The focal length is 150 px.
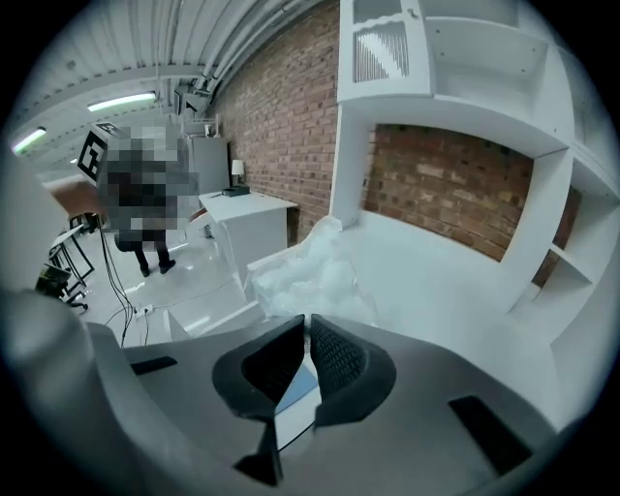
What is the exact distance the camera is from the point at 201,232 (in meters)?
2.057

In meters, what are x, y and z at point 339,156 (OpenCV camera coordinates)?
(0.113, -0.329, 0.480)

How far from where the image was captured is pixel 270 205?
1.067 meters

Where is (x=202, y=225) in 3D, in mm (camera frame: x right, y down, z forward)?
(-1165, -236, 1411)

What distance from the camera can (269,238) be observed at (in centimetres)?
110.4

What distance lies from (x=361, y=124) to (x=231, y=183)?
7.124ft

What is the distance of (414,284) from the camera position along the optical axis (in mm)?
362

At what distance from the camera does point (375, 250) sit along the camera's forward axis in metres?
0.520

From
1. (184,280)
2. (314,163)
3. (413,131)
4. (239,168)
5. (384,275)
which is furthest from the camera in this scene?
(239,168)

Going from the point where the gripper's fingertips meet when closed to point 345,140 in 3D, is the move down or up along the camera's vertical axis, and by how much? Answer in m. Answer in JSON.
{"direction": "up", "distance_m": 0.446}

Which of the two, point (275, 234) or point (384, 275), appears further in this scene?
point (275, 234)

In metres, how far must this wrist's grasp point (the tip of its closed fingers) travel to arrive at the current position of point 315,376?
0.354

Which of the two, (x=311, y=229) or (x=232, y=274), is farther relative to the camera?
(x=232, y=274)

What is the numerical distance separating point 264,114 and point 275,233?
1158mm

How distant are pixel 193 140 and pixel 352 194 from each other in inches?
86.41

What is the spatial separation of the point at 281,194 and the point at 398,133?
102.1 centimetres

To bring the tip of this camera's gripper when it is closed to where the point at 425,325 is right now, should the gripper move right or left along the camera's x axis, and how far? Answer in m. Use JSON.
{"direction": "right", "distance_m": 0.264}

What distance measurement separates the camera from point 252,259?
3.489 ft

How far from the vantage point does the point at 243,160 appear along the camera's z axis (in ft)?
5.328

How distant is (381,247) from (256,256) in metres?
0.872

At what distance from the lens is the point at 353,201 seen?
0.673 m

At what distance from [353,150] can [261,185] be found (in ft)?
4.030

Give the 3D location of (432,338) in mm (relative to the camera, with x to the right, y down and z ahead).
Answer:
(256, 190, 219)

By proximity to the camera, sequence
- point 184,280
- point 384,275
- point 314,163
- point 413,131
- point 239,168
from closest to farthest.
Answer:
point 384,275
point 413,131
point 314,163
point 184,280
point 239,168

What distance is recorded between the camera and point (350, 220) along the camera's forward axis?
2.352ft

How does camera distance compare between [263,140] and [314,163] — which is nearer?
[314,163]

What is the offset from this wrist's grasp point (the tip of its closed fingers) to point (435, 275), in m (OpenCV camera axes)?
(0.427, 0.043, 0.285)
